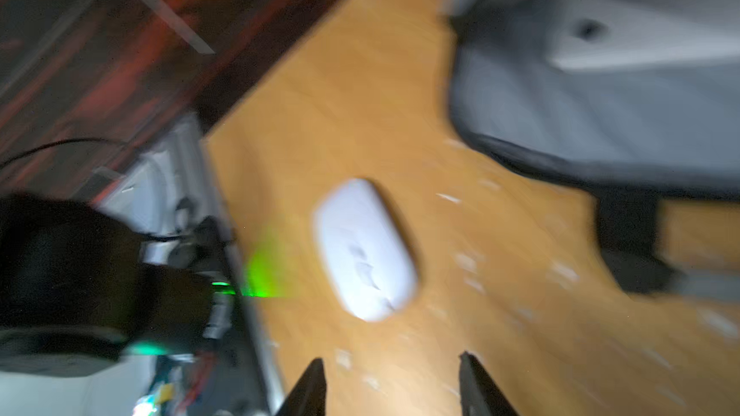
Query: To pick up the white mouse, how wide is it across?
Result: 6.4 cm.
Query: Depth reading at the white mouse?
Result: 21.2 cm.
